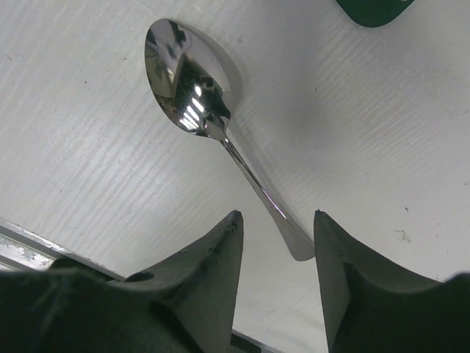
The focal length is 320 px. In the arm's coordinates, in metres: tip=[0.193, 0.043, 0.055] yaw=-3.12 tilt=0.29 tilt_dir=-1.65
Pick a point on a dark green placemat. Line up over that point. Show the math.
Dark green placemat: pixel (368, 14)
Where the gripper would land: (276, 167)
Error right in the picture: about 0.041 m
Error up in the picture: about 0.081 m
Picture right, in the arm's axes = (cos(yaw), sin(yaw)) = (cos(-3.12), sin(-3.12)) = (-1.000, -0.022)
Picture up, in the arm's axes = (-sin(yaw), cos(yaw)) = (0.022, -1.000)
Move = error right * picture right + error up * picture up = 0.041 * (-1.000, -0.022) + 0.081 * (0.022, -1.000) = (-0.039, -0.082) m
Target = tip + move = (0.193, 0.043) + (-0.039, -0.082) = (0.154, -0.039) m
Distance to move = sqrt((-0.039)^2 + (-0.082)^2) = 0.091 m
Lined up before moving (within 0.02 m)? 0.091 >= 0.02, so no
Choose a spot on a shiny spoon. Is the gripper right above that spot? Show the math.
Shiny spoon: pixel (186, 71)
Where the gripper would land: (276, 167)
Error right in the picture: about -0.042 m
Error up in the picture: about 0.058 m
Picture right, in the arm's axes = (cos(yaw), sin(yaw)) = (cos(-3.12), sin(-3.12)) = (-1.000, -0.022)
Picture up, in the arm's axes = (-sin(yaw), cos(yaw)) = (0.022, -1.000)
Move = error right * picture right + error up * picture up = -0.042 * (-1.000, -0.022) + 0.058 * (0.022, -1.000) = (0.043, -0.057) m
Target = tip + move = (0.193, 0.043) + (0.043, -0.057) = (0.236, -0.014) m
Distance to move = sqrt(0.043^2 + (-0.057)^2) = 0.071 m
Lined up (within 0.02 m)? 0.071 >= 0.02, so no
